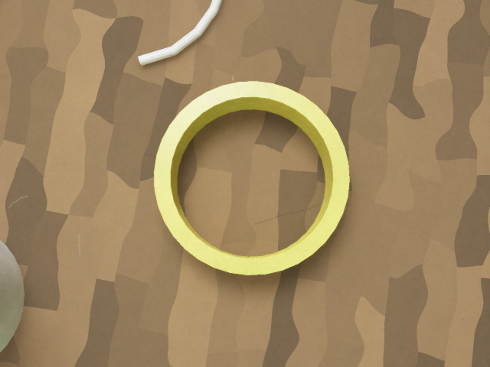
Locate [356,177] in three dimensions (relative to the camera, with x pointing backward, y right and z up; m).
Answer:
(-0.263, 0.057, 0.003)

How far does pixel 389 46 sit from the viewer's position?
10.64 inches

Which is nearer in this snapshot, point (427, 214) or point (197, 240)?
point (197, 240)

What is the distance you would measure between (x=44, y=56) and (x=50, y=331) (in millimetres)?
141

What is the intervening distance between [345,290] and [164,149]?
113mm

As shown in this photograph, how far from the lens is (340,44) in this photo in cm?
27.0

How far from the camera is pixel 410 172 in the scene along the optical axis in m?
0.263

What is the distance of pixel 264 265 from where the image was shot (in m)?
0.234

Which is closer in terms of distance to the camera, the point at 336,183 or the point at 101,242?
the point at 336,183

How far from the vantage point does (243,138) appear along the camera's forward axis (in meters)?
0.265

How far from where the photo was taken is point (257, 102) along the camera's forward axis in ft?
0.830

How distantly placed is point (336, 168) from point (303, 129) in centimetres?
3.4

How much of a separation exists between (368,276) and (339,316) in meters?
0.025

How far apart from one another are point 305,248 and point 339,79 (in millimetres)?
93

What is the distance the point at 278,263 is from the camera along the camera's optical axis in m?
0.234

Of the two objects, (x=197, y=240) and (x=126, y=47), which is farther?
(x=126, y=47)

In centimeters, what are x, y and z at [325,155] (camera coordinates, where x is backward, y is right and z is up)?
(-25.0, 3.9, 1.4)

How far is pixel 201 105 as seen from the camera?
0.242m

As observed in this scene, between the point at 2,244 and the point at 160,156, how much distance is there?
0.309ft

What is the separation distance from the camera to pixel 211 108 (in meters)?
0.244

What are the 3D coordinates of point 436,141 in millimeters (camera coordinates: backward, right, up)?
(-265, 99, 22)
